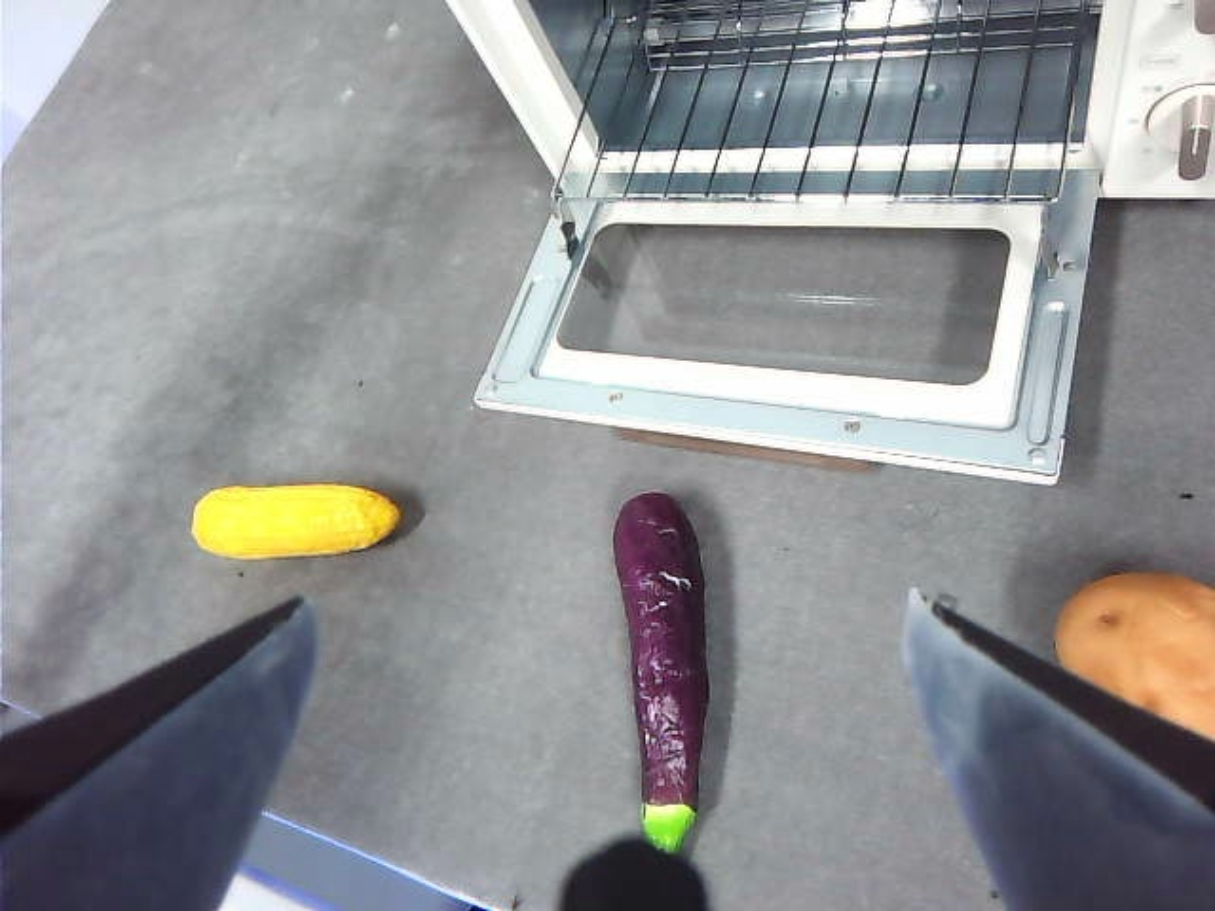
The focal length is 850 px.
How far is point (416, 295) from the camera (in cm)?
57.6
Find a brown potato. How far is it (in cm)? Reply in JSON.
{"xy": [1140, 651], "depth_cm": 30.4}
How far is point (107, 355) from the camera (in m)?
0.662
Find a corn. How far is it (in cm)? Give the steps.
Pixel: (295, 519)
Opposite edges: (190, 525), (401, 516)
Apparent size = √((401 − 190)² + (525 − 516)²) = 211 px
True size ≈ 12.9 cm
Distance from the camera = focal length × true size / apparent size = 850 × 12.9 / 211 = 52.0 cm
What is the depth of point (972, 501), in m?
0.397
